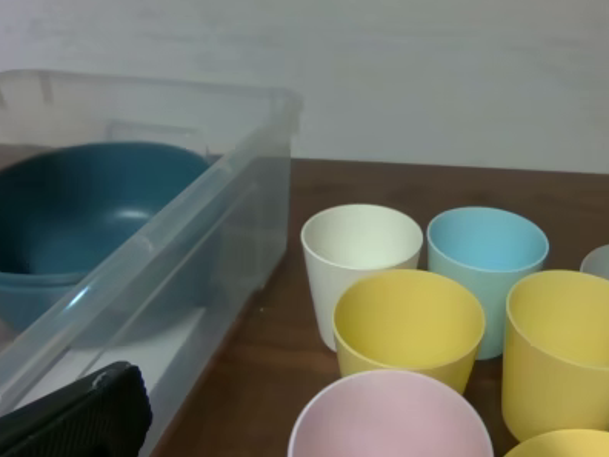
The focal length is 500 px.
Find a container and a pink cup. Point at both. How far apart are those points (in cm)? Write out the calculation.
Container: at (134, 108), depth ≈ 41.3 cm
Pink cup: at (391, 445), depth ≈ 23.0 cm
Difference across the image ≈ 28.9 cm
Depth difference = 41.3 - 23.0 = 18.3 cm
Distance = √(difference across the image² + depth difference²) = √(28.9² + 18.3²) = 34.2 cm
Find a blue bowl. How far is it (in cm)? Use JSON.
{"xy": [53, 213], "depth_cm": 37.3}
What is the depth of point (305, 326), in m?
0.362
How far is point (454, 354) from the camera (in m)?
0.277
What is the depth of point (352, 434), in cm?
22.1
